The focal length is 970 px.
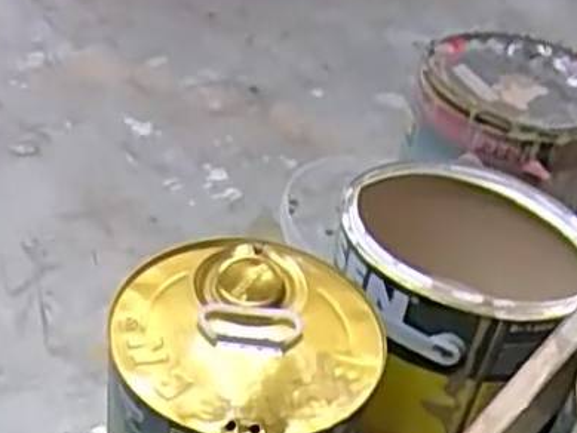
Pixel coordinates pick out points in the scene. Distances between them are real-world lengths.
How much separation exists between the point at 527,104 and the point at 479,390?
26.9 centimetres

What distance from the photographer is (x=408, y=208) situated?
728 mm

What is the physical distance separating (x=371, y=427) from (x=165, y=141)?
1.597 ft

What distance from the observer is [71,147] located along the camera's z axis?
3.447 ft

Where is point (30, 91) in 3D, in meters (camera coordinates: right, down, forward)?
(-0.305, -0.148, 1.134)

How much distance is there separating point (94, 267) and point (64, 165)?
0.17 m

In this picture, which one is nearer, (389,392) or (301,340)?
(301,340)

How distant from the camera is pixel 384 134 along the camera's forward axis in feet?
3.72

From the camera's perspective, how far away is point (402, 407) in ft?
2.23

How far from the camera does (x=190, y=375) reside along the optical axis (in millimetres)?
547

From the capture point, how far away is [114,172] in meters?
1.01

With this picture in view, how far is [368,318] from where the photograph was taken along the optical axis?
1.947ft

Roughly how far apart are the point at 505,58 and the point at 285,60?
39.2 cm

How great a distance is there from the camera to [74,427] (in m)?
0.75

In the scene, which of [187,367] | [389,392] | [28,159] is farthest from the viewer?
[28,159]

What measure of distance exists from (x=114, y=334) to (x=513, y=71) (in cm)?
46.8

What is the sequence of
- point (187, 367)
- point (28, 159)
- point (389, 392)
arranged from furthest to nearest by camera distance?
point (28, 159) → point (389, 392) → point (187, 367)

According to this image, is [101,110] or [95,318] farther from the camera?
[101,110]

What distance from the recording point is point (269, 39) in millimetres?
1227

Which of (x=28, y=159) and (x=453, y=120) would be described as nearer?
(x=453, y=120)

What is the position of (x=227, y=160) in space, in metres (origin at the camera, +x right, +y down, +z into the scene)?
(-0.066, -0.059, 1.048)

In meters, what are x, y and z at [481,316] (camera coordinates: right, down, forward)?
(0.120, 0.063, 0.618)

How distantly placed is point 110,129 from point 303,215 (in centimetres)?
24.2
